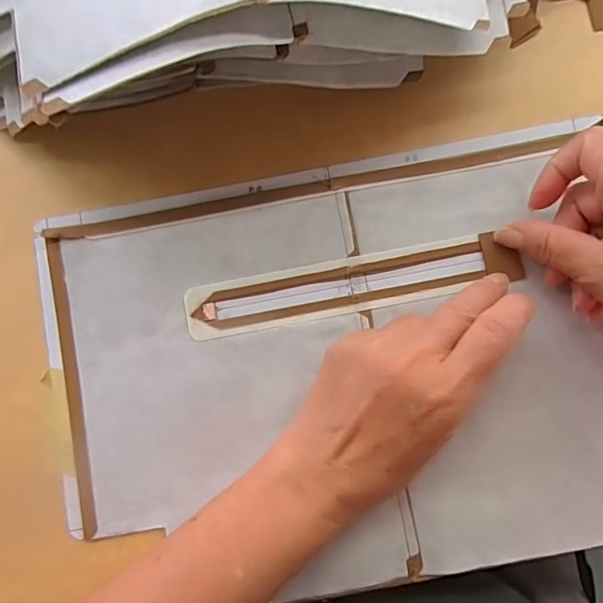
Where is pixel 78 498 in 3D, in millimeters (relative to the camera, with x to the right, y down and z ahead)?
(-130, 115, 295)

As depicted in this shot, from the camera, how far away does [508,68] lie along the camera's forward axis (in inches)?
12.51

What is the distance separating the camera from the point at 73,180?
0.318 metres

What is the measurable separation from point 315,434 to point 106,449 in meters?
0.130

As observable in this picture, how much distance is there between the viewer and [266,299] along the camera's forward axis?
0.309 meters

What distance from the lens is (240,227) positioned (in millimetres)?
307

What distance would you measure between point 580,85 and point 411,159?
0.379 feet

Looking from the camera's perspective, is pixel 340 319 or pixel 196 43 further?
pixel 340 319

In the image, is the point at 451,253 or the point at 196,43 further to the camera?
the point at 451,253

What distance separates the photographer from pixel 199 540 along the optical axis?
23.9 centimetres

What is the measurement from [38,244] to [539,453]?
0.325 metres

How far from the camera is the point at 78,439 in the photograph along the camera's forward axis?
29.9 cm

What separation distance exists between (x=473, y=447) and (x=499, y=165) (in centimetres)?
17.0

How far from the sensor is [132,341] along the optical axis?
30.3 centimetres

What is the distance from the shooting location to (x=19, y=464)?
30.2cm

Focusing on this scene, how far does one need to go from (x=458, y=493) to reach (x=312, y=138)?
0.230 metres

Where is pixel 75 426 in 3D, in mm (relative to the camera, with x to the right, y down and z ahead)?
(-135, 74, 300)

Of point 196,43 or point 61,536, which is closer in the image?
point 196,43

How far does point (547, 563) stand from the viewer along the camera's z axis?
0.375 meters

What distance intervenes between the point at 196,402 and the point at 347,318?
0.103 meters

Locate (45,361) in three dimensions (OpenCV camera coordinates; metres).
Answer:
(-0.155, 0.036, 0.304)
